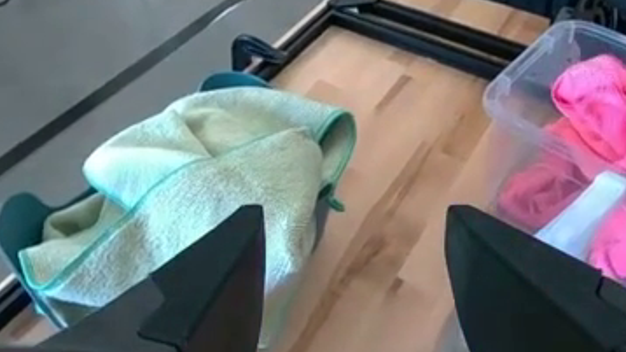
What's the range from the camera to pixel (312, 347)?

around 51 cm

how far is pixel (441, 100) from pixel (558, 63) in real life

around 17 cm

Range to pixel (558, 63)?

around 57 cm

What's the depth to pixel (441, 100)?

around 72 cm

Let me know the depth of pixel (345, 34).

around 81 cm

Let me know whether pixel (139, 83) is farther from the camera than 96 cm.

yep

